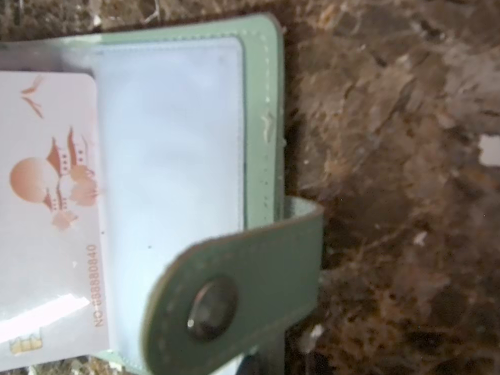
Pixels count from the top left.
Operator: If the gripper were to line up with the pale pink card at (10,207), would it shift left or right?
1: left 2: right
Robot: 1
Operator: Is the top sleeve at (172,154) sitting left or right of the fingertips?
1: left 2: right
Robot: 1
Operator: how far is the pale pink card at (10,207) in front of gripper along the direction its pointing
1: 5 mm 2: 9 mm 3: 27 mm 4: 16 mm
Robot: 3
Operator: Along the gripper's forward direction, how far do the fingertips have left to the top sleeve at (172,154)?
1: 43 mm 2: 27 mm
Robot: 2
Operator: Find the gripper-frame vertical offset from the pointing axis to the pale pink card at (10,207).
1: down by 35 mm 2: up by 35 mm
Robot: 2
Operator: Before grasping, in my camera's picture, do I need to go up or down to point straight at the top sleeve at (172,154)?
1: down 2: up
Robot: 2
